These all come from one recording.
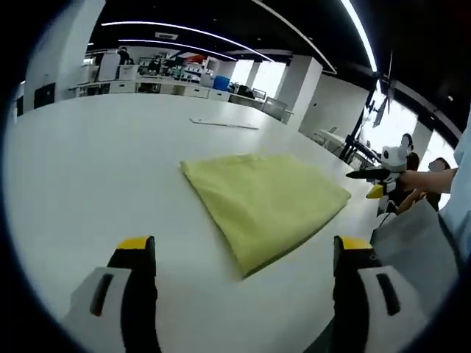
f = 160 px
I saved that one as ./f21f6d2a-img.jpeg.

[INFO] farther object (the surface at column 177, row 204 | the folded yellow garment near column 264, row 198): The folded yellow garment near column 264, row 198
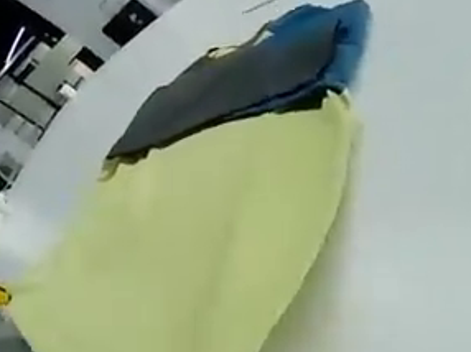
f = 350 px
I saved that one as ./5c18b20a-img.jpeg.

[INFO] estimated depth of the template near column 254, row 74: 0.317 m
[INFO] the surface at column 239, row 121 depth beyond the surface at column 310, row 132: 0.067 m
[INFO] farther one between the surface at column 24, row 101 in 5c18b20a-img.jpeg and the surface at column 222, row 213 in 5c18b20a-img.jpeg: The surface at column 24, row 101 in 5c18b20a-img.jpeg
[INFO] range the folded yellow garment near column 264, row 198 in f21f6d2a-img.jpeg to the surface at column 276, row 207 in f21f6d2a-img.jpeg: 0.024 m
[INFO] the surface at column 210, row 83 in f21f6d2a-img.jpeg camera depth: 2.466 m
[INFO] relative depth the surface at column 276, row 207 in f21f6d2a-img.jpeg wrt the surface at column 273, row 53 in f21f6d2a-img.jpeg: -4.059 m
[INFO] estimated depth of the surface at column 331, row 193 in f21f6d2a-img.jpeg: 0.342 m
